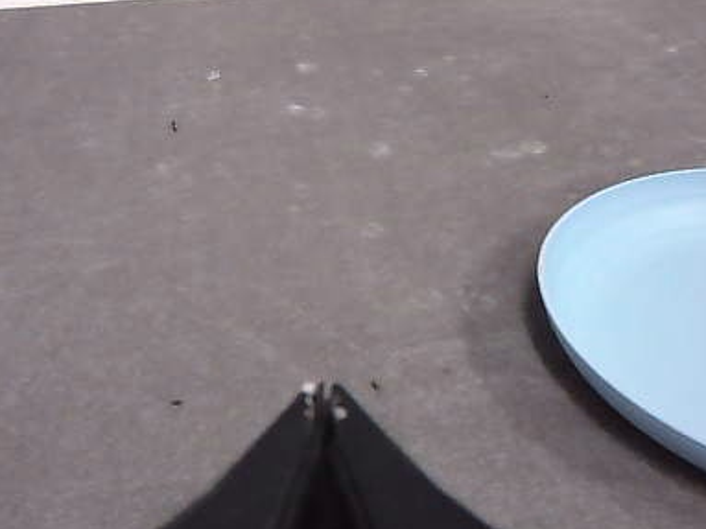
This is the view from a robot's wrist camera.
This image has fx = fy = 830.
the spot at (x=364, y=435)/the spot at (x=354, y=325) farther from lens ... spot at (x=354, y=325)
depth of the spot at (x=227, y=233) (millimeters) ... 402
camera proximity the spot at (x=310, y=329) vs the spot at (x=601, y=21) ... spot at (x=310, y=329)
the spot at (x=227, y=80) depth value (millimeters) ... 566
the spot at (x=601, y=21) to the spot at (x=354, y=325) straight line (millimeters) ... 424
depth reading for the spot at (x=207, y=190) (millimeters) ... 438
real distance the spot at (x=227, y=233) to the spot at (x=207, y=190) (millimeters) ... 46
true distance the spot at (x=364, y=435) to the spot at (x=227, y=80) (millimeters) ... 486
